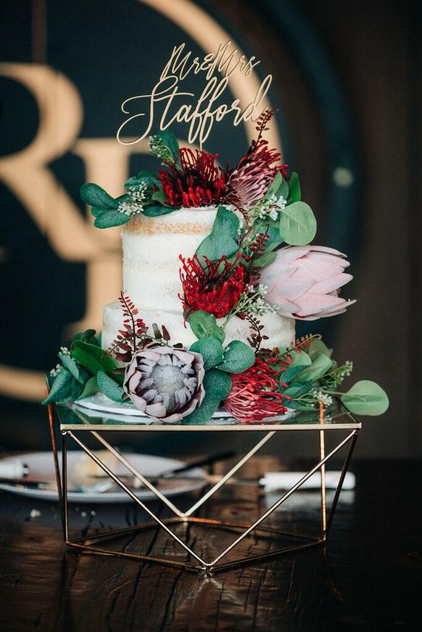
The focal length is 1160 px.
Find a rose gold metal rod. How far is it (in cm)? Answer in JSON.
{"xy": [282, 498], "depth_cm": 111.1}
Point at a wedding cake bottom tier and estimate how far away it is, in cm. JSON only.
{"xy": [185, 333], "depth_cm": 115.6}
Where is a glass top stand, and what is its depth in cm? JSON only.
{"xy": [215, 423], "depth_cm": 110.2}
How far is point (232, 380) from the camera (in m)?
1.13
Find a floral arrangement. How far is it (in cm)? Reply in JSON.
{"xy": [225, 295], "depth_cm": 112.0}
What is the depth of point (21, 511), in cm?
127.1
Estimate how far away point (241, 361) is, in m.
1.11
